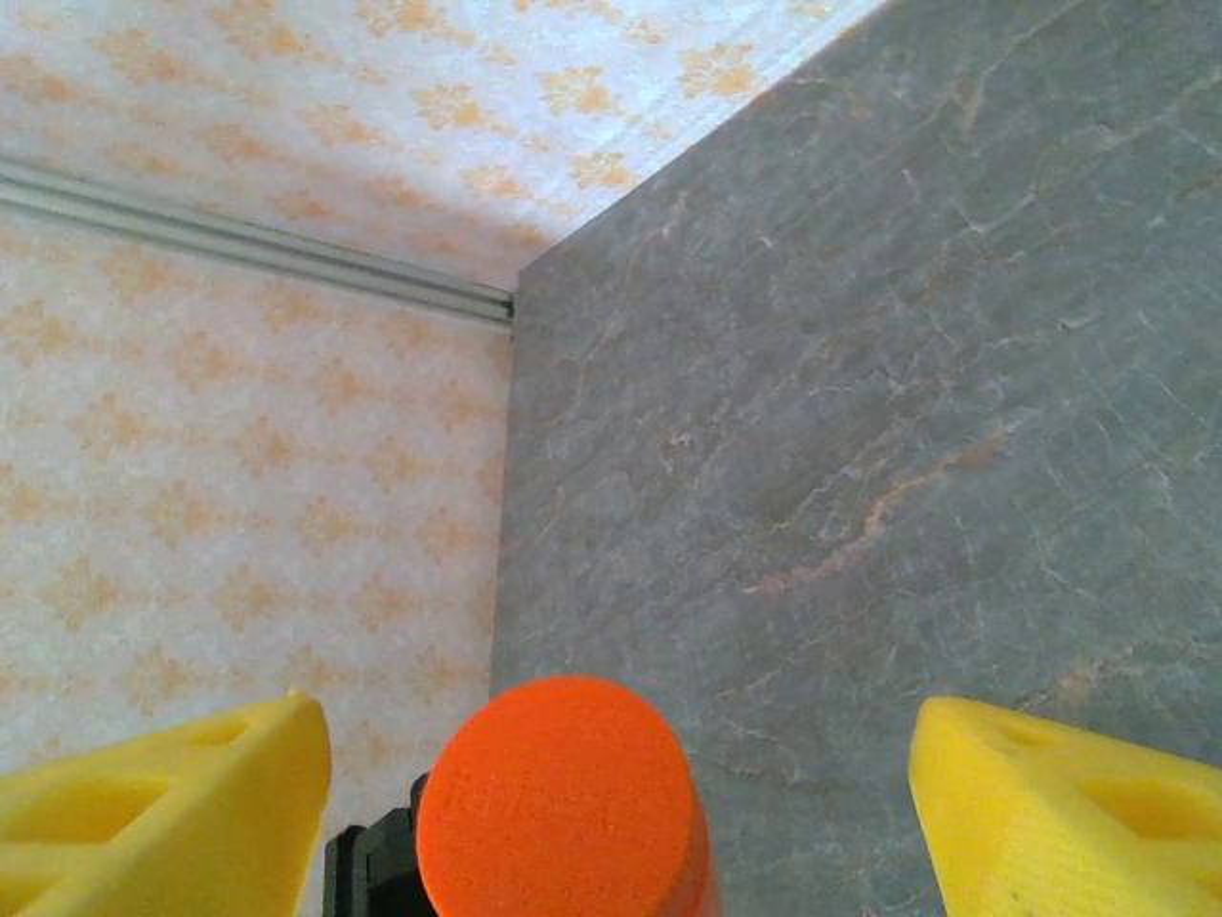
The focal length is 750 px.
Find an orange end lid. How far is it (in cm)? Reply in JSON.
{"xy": [562, 810], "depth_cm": 12.9}
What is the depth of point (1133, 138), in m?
0.289
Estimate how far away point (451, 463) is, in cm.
81.1
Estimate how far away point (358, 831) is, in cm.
21.7
